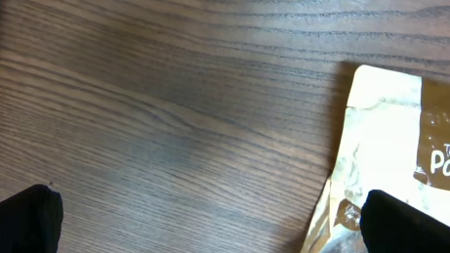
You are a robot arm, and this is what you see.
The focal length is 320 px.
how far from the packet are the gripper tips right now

approximately 172 mm

